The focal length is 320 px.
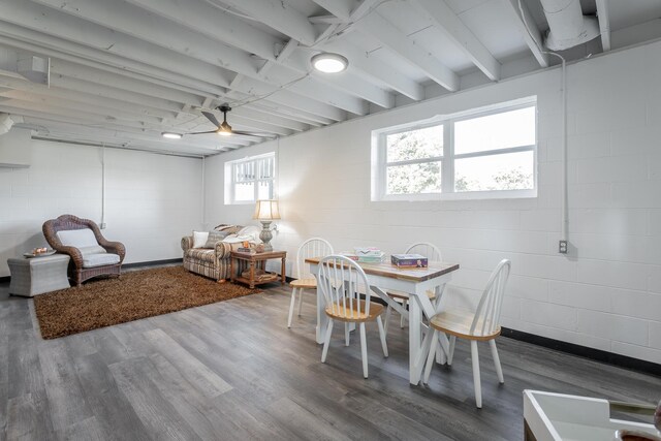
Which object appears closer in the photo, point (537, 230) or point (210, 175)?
point (537, 230)

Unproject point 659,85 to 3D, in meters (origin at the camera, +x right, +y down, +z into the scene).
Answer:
(2.35, -0.97, 2.26)

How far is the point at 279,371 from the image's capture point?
2289 millimetres

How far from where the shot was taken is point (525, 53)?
2781mm

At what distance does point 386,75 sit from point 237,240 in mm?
3440

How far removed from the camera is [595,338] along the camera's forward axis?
2520 mm

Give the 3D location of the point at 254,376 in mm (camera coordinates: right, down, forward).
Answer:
(-531, 1091, 2215)

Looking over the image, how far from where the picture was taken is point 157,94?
336cm

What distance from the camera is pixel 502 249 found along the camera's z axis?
2.94 meters

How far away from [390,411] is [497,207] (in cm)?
207

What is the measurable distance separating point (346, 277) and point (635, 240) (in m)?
2.17

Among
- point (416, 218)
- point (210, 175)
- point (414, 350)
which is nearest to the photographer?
point (414, 350)

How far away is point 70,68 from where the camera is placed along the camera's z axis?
9.18 feet

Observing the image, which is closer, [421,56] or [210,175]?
[421,56]

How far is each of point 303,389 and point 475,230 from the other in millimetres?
2162

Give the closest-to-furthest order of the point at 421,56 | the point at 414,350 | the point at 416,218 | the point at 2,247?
the point at 414,350
the point at 421,56
the point at 416,218
the point at 2,247

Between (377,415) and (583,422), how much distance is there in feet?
3.89

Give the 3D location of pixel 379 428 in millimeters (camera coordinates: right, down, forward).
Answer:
(265, 1119, 1708)

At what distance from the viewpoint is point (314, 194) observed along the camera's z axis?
15.4ft

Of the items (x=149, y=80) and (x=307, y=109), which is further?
(x=307, y=109)

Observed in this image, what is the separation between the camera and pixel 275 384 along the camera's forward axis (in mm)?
2113

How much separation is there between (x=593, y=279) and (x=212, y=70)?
376cm

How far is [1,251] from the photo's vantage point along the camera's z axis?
16.4 ft
